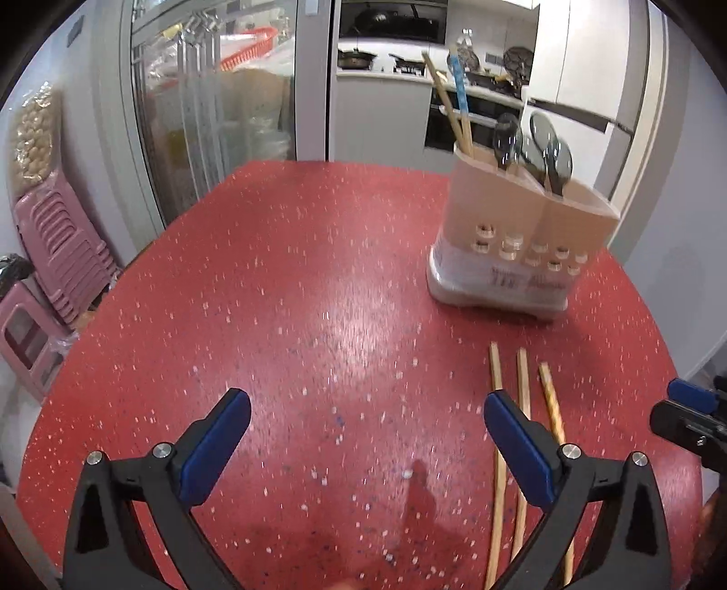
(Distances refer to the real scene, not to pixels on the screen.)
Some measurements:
### What's the straight distance from the point at (407, 384) over to the point at (380, 264)? Reply in plain English.
Around 13.5 cm.

### Which is further into the scene, the point at (166, 175) or the point at (353, 322)? Reply in plain English.
The point at (166, 175), I'd say.

### Which has the larger depth value, the point at (206, 482) or the point at (455, 381)? Reply in plain English.
It would be the point at (455, 381).

### Distance of the point at (233, 86) relative to the point at (455, 381)? Reply in plain English.
77.2 cm

### Range to the point at (233, 86)? Reply in plain English.
46.8 cm, roughly.

### Has the point at (407, 384) got more than 10 cm of space between it and the camera?
Yes

### For this image, determine the depth of the point at (380, 264). Reply in plain English.
That's 28.5 cm.

